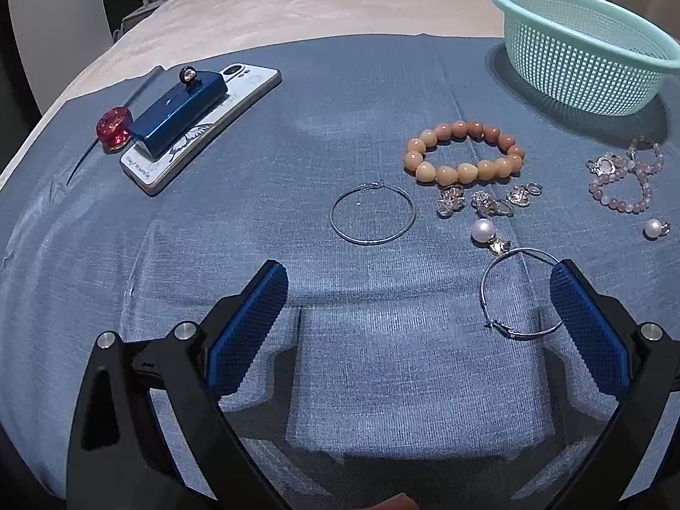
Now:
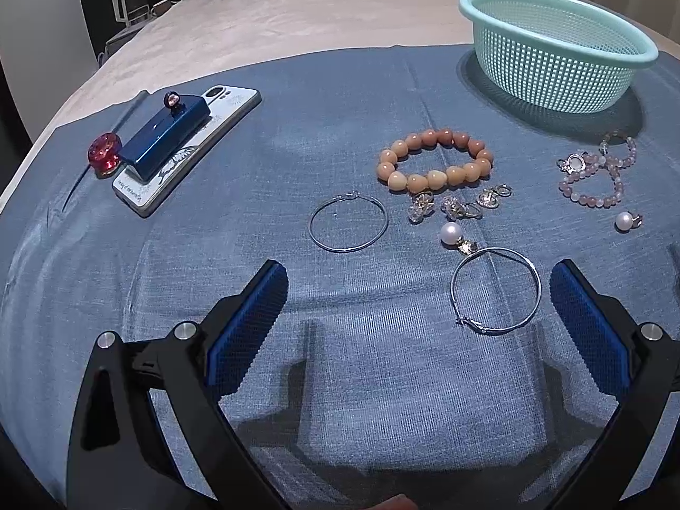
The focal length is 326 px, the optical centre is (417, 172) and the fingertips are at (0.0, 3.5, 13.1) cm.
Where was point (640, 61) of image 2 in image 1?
[670, 67]
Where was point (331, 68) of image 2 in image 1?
[357, 52]
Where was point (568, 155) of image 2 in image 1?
[598, 157]
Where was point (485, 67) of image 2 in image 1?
[515, 61]
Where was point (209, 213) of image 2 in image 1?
[223, 194]
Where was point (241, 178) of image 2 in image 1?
[258, 160]
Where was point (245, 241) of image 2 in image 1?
[260, 227]
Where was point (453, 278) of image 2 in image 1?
[484, 278]
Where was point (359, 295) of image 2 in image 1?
[382, 292]
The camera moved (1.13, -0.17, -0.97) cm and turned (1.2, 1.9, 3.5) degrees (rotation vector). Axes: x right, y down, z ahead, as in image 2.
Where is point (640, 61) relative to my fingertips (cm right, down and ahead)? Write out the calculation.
In image 1: (670, 67)
Lens distortion: too large to triangulate
Estimated depth ≈ 20.6 cm
Right of the camera ≈ 18.0 cm
Down from the camera ≈ -8.9 cm
From the fingertips = (right, down, depth) - fingertips = (18.0, -8.9, 20.6) - (0.0, 3.5, 13.1) = (18.0, -12.4, 7.5) cm
Between the fingers? no
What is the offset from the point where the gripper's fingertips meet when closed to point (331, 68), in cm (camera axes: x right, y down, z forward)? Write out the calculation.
In image 1: (357, 52)
Lens distortion: small
With the camera's turn undone = (357, 52) rotated by (-1.2, -1.9, -3.5) degrees = (339, 63)
Disparity in x = 339 - 331 = 8 px, too small to triangulate
Estimated depth ≈ 32.6 cm
Right of the camera ≈ -9.1 cm
Down from the camera ≈ -11.0 cm
From the fingertips = (right, down, depth) - fingertips = (-9.1, -11.0, 32.6) - (0.0, 3.5, 13.1) = (-9.1, -14.5, 19.5) cm
Between the fingers? no
